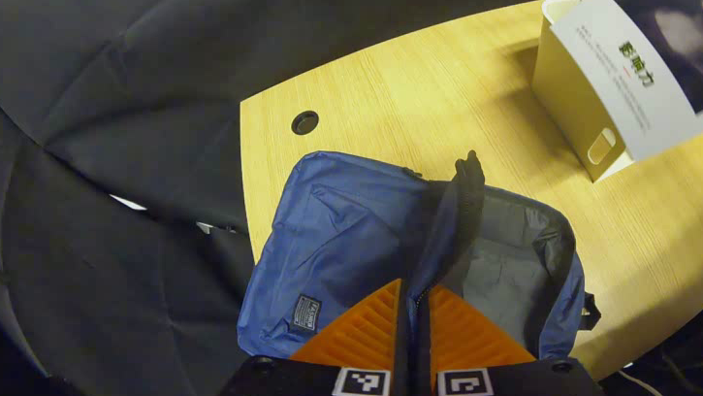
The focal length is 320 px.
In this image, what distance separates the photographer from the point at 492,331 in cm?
9.5

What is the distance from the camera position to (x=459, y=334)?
98mm

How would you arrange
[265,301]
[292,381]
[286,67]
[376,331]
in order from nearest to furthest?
[292,381], [376,331], [265,301], [286,67]

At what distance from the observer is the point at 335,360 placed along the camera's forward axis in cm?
9.0

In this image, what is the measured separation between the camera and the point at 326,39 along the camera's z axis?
50.4 cm

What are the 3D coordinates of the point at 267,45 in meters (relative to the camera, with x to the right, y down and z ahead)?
(-0.162, -0.297, 0.475)

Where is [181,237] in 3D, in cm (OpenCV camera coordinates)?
(-48.6, 14.0, 78.8)

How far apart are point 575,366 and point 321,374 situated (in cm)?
7.2

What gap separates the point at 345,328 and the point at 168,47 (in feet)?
1.740

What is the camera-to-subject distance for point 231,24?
404 millimetres

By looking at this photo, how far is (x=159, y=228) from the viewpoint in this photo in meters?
0.713

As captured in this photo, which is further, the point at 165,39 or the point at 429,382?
the point at 165,39

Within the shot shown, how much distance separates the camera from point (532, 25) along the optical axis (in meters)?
0.417

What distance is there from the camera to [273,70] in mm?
546

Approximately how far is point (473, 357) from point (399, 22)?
1.940 feet

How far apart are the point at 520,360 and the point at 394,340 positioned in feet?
0.144

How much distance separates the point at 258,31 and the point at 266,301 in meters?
0.462

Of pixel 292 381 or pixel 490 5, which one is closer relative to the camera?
pixel 292 381

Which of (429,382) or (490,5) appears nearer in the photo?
(429,382)

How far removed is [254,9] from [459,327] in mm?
519

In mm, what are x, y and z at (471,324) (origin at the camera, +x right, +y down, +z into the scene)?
(42, 56, 102)

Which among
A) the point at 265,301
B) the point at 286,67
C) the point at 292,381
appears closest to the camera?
the point at 292,381

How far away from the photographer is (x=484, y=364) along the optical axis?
79 millimetres
